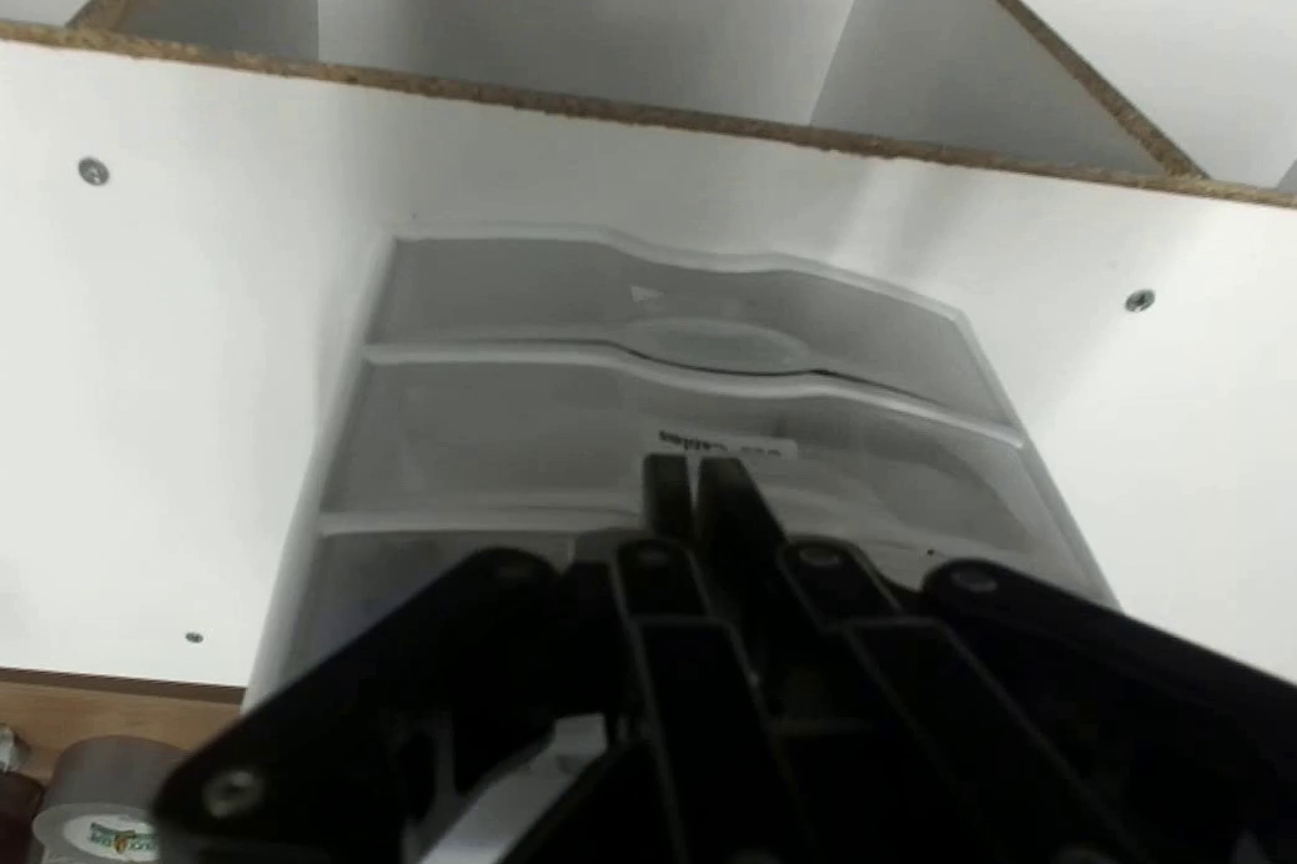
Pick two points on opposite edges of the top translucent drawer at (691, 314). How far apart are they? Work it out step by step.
Real size: about 15.8 cm
Opposite edges: (388, 275), (975, 351)
Apparent size = sqrt((975 - 388)^2 + (351 - 275)^2) = 592 px
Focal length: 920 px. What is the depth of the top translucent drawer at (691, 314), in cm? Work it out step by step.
Depth = focal length * real size / apparent size = 920 * 15.8 / 592 = 24.6 cm
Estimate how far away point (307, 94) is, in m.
0.23
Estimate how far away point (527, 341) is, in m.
0.21
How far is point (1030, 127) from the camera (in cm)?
29.8
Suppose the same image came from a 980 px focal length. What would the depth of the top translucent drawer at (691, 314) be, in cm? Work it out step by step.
Depth = focal length * real size / apparent size = 980 * 15.8 / 592 = 26.2 cm
